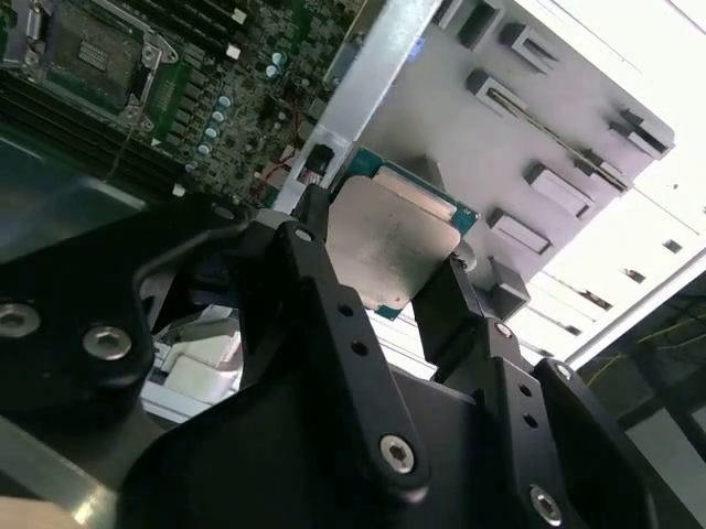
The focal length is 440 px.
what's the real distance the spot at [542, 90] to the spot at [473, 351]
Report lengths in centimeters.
27.3
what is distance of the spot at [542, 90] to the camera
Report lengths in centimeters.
31.7
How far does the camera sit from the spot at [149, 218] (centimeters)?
9.0
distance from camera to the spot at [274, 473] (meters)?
0.060
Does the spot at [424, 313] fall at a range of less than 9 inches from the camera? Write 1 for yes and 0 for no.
1
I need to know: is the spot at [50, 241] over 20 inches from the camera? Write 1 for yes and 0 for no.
0
